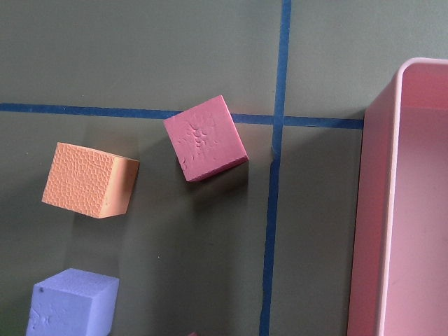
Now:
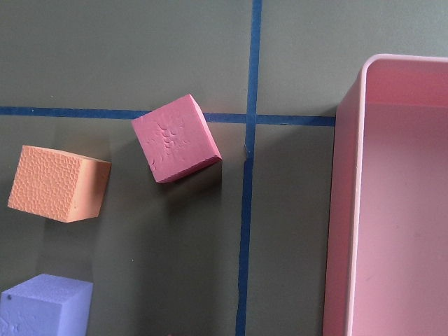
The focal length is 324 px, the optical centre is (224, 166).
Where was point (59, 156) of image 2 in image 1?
[93, 153]
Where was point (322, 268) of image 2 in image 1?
[347, 270]
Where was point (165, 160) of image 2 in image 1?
[196, 159]
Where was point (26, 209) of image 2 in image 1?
[60, 205]
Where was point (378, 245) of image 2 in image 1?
[405, 249]
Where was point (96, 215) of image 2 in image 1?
[124, 212]
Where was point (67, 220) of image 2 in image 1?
[99, 216]
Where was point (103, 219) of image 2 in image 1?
[131, 216]
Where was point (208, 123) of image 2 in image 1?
[236, 124]
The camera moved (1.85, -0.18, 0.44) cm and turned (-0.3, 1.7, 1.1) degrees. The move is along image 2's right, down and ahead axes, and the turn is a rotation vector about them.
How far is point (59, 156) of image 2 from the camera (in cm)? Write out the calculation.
Same point in image 1: (93, 153)
Lens distortion: small
Corrected for the turn = (93, 153) rotated by (0.3, -1.7, -1.1) degrees = (81, 154)
Shift in x = 81 - 59 = 22 px
Pixels from centre = 81 - 224 = -143 px
Depth = (focal length * move right - pixels from centre * move ahead) / shift = (324 * 1.85 - (-143) * 0.44) / 22 = (599.4 - (-62.92)) / 22 = 662.32 / 22 = 30.1 cm
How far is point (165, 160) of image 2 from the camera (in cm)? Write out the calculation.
Same point in image 1: (196, 159)
Lens distortion: small
Corrected for the turn = (196, 159) rotated by (0.3, -1.7, -1.1) degrees = (186, 158)
Shift in x = 186 - 165 = 21 px
Pixels from centre = 186 - 224 = -38 px
Depth = (focal length * move right - pixels from centre * move ahead) / shift = (324 * 1.85 - (-38) * 0.44) / 21 = (599.4 - (-16.72)) / 21 = 616.12 / 21 = 29.3 cm
